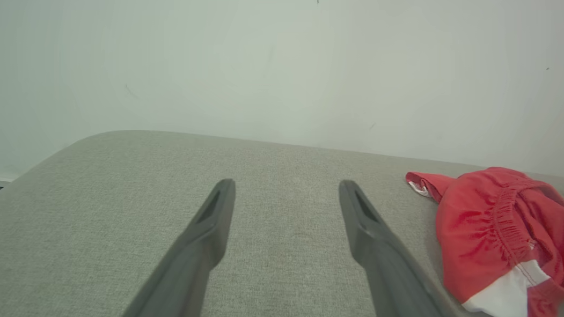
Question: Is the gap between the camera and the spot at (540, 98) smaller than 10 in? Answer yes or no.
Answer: No.

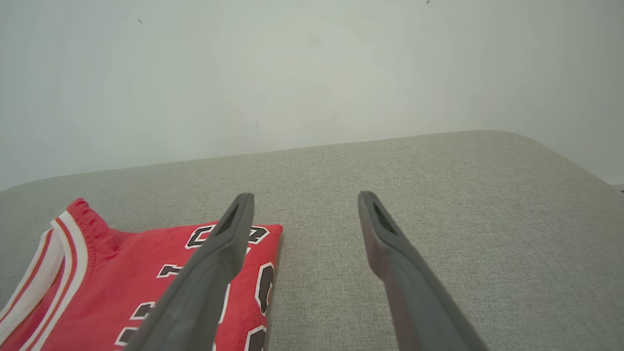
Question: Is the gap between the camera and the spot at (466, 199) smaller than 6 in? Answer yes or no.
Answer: No.

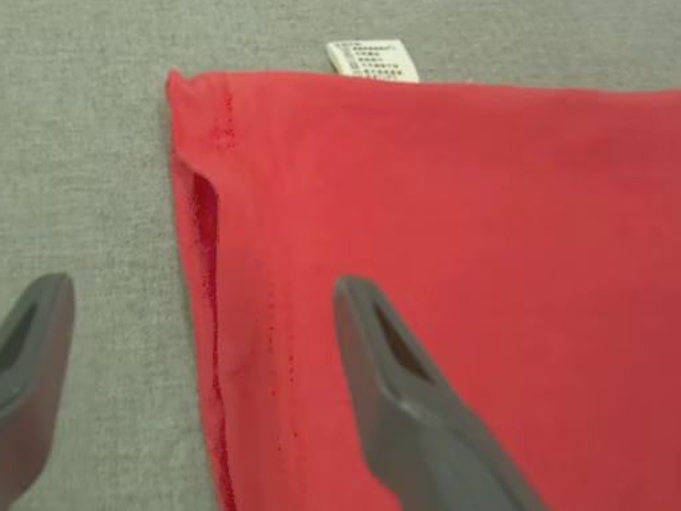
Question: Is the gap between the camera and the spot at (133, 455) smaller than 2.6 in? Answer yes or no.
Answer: No.

